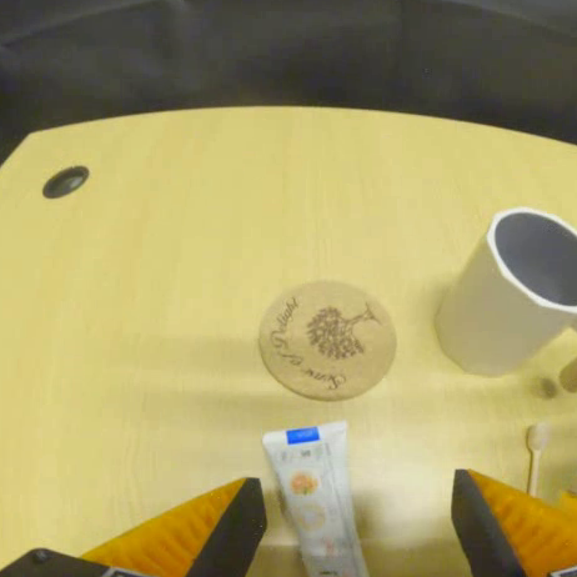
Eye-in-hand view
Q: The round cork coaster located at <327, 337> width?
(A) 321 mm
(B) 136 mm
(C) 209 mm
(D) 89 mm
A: D
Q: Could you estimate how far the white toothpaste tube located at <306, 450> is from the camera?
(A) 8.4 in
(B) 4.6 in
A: A
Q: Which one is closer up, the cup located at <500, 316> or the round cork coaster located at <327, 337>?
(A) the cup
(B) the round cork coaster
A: A
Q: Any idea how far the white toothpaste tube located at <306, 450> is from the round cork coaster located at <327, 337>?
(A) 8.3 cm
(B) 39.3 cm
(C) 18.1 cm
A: A
